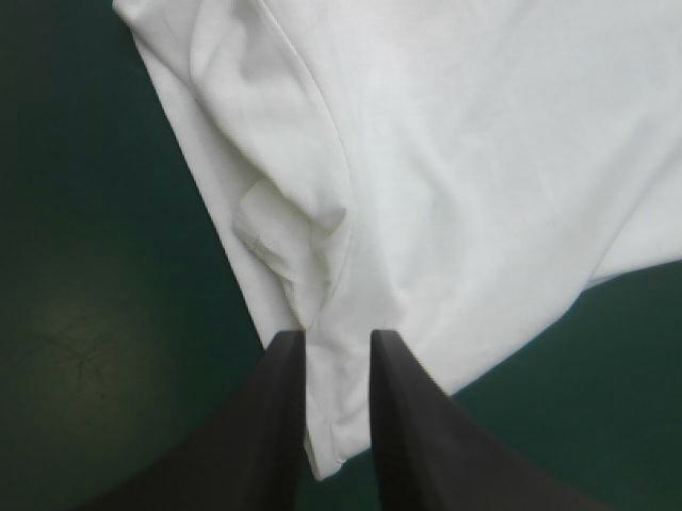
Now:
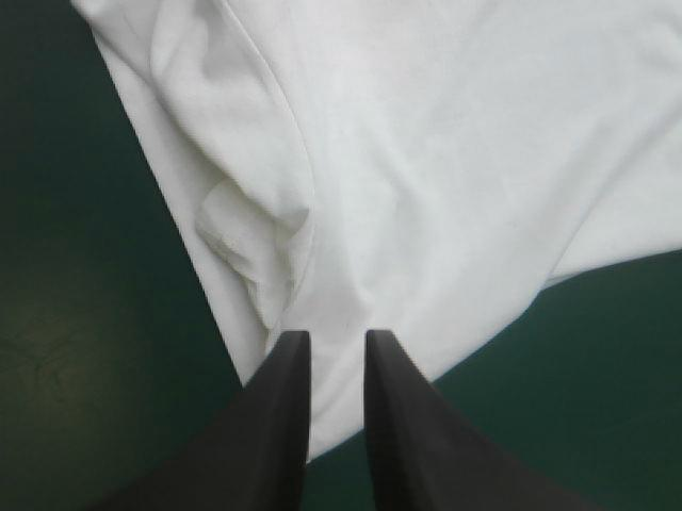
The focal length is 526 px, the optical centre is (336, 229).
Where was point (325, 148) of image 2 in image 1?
[361, 148]
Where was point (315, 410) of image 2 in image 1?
[350, 410]
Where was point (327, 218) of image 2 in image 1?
[363, 218]
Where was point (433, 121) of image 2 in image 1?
[470, 120]
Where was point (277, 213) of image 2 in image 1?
[314, 213]
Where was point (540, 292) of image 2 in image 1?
[582, 292]
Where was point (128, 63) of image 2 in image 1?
[167, 65]
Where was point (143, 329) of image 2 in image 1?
[181, 327]
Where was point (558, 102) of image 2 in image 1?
[600, 99]
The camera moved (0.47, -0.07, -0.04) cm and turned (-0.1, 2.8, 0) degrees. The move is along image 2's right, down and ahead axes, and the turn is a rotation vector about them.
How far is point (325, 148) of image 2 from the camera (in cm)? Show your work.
Same point in image 1: (361, 148)
Lens distortion: small
With the camera's turn undone = (361, 148) rotated by (0.1, -2.8, 0) degrees = (335, 147)
Parallax in x = 335 - 325 = 10 px
Pixels from centre = 335 - 336 = -1 px
Depth = (focal length * move right - pixels from centre * move ahead) / parallax = (526 * 0.47 - (-1) * (-0.04)) / 10 = (247.22 - 0.04) / 10 = 247.18 / 10 = 24.7 cm
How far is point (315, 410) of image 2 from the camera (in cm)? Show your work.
Same point in image 1: (350, 410)
Lens distortion: small
With the camera's turn undone = (350, 410) rotated by (0.1, -2.8, 0) degrees = (324, 409)
Parallax in x = 324 - 315 = 9 px, too small to triangulate
Depth by eye ≈ 25.2 cm
